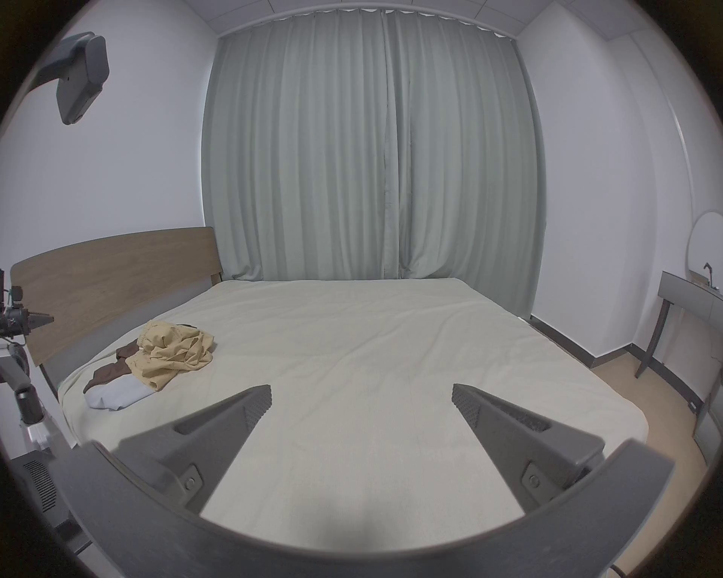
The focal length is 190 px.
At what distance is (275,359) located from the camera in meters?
0.557

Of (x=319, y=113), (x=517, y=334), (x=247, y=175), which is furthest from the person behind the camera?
(x=247, y=175)

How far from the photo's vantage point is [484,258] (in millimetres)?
1367

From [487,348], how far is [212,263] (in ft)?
6.051

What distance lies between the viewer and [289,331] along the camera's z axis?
2.373ft

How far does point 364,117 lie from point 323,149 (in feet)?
1.247

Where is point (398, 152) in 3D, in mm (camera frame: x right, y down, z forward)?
(261, -943, 1158)

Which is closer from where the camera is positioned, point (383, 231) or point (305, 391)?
point (305, 391)

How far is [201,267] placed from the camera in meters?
1.220

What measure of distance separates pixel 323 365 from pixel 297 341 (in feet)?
0.587

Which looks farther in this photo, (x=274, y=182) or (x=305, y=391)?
(x=274, y=182)

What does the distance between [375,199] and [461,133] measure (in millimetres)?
833

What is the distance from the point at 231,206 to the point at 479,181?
1.898 metres

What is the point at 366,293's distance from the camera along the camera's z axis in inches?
45.27

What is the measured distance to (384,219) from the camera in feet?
4.400

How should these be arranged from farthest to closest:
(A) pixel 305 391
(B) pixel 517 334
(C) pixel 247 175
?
(C) pixel 247 175 → (B) pixel 517 334 → (A) pixel 305 391

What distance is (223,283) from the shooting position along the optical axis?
1383 mm

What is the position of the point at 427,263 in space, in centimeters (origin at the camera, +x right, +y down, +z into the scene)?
(49.4, -19.1, 139.9)

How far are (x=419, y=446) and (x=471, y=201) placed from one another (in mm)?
1501

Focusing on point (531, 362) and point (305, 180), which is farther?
point (305, 180)

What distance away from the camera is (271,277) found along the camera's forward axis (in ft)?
4.957

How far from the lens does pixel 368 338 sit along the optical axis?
0.673m

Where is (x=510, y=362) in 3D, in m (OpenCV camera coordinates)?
(0.456, 0.223, 0.481)
